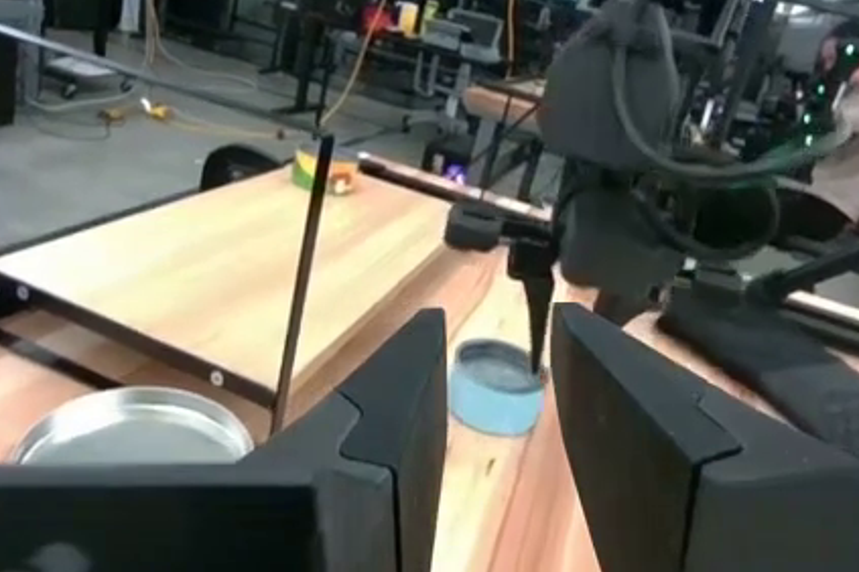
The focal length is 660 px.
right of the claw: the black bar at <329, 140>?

no

